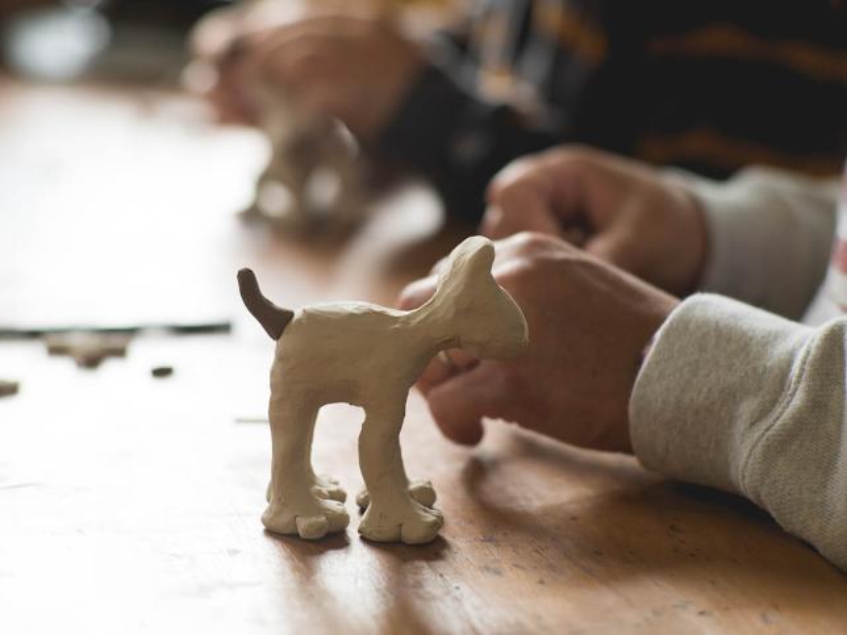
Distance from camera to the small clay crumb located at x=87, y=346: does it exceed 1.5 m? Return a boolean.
False
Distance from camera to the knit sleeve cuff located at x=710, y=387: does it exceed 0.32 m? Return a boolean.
True
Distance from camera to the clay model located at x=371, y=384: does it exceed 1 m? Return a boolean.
False
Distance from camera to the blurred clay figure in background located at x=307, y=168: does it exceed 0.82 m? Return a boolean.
True
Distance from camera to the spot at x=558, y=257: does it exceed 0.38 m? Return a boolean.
True
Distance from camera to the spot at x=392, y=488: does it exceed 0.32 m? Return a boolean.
True
